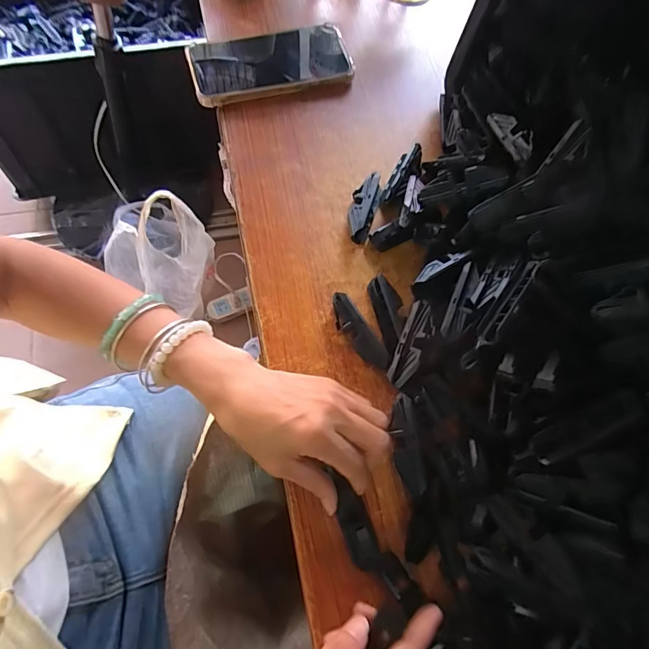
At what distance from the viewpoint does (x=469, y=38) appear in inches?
15.77

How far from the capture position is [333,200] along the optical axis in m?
0.408

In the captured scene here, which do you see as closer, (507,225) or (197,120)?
(507,225)

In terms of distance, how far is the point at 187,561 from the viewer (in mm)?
395

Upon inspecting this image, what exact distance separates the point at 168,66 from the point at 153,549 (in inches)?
32.97

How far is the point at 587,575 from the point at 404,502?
123 millimetres

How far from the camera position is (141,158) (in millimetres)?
990

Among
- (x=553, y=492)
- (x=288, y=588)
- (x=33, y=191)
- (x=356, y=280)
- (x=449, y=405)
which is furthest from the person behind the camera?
(x=33, y=191)

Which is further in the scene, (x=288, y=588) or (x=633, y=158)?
(x=288, y=588)

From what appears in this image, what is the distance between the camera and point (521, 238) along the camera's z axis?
12.89 inches

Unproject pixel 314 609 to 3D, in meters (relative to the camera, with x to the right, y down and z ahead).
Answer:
(-0.007, 0.192, 0.284)

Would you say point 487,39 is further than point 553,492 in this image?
Yes

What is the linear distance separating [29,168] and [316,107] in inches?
32.63

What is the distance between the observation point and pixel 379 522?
1.005ft

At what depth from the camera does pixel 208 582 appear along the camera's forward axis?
1.332ft

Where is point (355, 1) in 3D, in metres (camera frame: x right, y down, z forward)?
(0.039, -0.405, 0.527)

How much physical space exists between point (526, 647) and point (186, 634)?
0.266 metres

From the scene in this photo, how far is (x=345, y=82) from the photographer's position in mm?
455

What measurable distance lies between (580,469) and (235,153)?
15.57 inches

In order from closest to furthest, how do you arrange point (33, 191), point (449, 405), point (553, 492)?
point (553, 492) → point (449, 405) → point (33, 191)

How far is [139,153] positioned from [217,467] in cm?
83.5

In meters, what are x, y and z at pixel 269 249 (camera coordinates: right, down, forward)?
(-0.050, -0.069, 0.384)

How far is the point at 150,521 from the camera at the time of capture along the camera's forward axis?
0.388 metres
